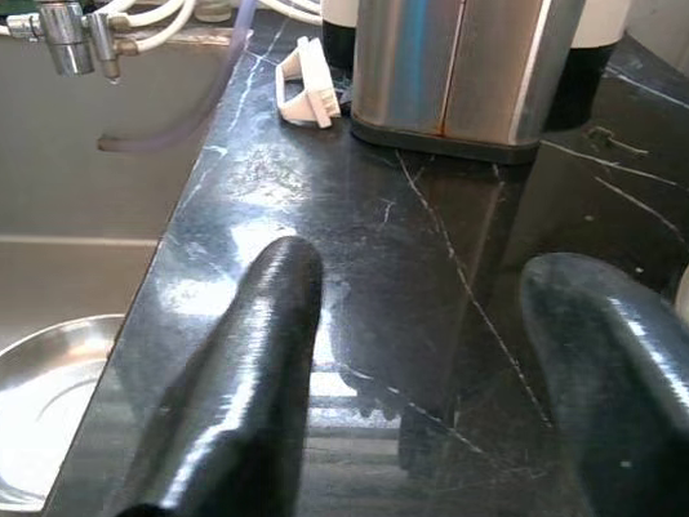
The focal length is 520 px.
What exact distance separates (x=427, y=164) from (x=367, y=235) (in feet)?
0.238

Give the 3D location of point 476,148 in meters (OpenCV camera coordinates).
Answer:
(0.071, -0.059, 0.277)

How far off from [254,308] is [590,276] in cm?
5.2

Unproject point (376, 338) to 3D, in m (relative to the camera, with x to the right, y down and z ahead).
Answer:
(0.011, 0.028, 0.179)

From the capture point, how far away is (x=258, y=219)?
229mm

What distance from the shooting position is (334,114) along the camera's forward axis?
297mm

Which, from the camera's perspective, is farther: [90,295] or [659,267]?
[90,295]

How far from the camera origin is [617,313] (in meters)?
0.071

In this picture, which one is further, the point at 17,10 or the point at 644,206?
the point at 17,10

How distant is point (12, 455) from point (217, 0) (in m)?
0.373

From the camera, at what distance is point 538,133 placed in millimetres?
279

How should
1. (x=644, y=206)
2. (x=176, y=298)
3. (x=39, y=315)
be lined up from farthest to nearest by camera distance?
(x=39, y=315)
(x=644, y=206)
(x=176, y=298)

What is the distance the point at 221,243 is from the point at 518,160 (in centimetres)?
16.7

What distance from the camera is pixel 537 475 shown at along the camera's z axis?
143 mm

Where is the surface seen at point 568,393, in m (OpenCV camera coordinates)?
(0.034, 0.021, 0.078)

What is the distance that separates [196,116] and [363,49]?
0.234 metres

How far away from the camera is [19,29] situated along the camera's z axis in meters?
0.306

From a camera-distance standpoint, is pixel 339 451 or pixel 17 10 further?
pixel 17 10

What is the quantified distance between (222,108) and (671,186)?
0.851ft

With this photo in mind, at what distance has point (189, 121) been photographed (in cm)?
46.2

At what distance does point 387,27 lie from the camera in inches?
10.12

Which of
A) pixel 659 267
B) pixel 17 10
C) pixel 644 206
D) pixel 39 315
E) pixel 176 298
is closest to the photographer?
pixel 176 298

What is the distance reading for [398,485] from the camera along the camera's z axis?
0.139 m
